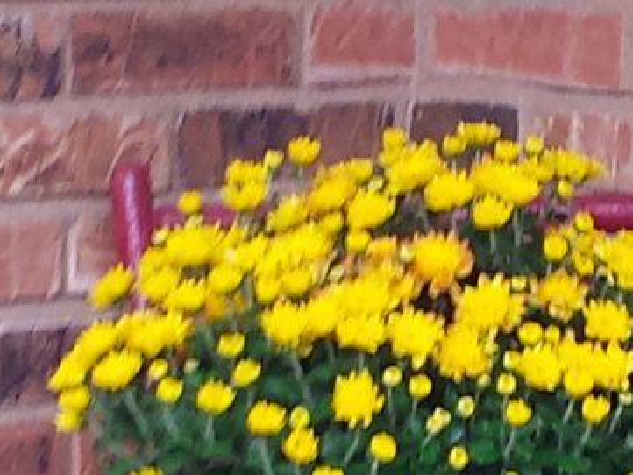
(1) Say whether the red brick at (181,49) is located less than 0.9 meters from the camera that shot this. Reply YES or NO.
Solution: NO
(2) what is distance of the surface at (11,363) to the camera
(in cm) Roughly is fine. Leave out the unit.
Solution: 215
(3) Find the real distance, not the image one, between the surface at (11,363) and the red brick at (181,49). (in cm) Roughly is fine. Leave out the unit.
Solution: 27
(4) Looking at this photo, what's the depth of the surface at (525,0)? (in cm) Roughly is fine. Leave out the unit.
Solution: 227
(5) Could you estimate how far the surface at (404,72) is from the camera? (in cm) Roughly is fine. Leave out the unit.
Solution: 230
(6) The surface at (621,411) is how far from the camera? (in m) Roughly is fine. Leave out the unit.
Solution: 1.81
